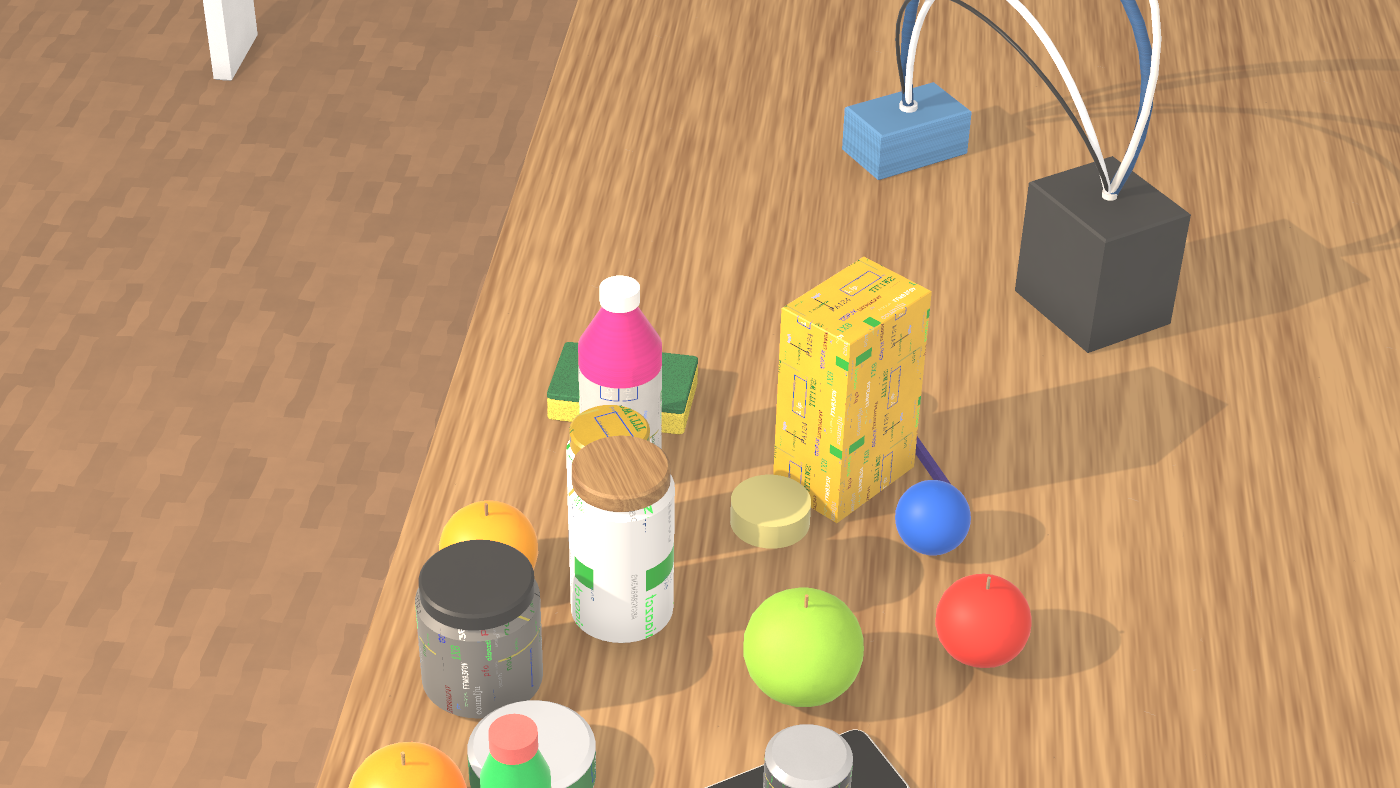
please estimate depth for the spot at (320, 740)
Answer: 2.53 meters
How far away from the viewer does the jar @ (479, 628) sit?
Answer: 1.44 meters
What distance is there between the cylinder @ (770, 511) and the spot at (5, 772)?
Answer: 1.25 meters
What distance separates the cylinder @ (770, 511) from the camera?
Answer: 1.64 meters
